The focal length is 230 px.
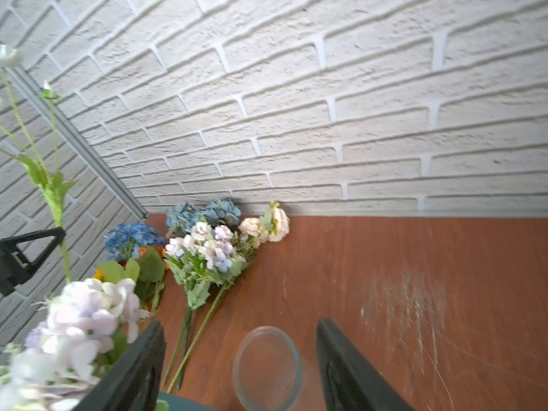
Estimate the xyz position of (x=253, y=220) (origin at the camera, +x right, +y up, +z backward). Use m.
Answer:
(-0.056, -0.035, -0.579)

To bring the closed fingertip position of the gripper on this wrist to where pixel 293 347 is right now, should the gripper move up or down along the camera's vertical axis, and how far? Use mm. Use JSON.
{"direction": "down", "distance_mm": 75}

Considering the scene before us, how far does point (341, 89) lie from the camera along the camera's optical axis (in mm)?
415

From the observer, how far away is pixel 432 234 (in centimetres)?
48.3

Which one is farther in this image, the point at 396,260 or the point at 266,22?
the point at 396,260

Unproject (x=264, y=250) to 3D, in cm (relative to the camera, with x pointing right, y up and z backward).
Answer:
(-2.9, -10.2, -57.0)

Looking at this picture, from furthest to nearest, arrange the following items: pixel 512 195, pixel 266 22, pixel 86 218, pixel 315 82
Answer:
pixel 86 218
pixel 512 195
pixel 315 82
pixel 266 22

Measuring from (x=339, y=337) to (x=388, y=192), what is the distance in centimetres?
50.4

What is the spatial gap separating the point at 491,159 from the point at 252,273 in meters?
0.472

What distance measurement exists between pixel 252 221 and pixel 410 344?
1.162 ft

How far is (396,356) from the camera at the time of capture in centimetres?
37.1

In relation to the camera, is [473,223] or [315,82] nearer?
[315,82]

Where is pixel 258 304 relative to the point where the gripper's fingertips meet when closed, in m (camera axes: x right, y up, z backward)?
(-0.020, -0.143, -0.386)

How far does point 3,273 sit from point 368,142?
61.8 cm

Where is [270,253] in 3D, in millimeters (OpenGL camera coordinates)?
(-13, -107, -559)

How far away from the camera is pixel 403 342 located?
381 mm

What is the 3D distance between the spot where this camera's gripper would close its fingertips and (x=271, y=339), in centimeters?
16.6

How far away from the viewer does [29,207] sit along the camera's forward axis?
1.859 ft

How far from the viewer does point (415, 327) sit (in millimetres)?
390

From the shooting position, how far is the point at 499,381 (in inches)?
13.11

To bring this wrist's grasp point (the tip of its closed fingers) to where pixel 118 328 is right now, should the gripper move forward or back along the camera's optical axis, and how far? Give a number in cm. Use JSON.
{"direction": "forward", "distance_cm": 9.1}

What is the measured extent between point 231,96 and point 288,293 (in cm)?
39.4

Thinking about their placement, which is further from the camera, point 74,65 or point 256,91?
point 74,65

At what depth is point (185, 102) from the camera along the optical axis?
500 millimetres

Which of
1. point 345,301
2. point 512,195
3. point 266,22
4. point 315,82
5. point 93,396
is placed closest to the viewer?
point 93,396

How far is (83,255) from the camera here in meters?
0.699

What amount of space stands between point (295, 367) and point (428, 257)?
35.1cm
